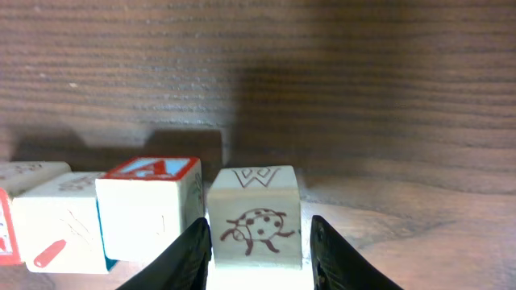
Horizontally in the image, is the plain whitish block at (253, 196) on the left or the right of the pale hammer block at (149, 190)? right
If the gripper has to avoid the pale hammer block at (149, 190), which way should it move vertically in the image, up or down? down
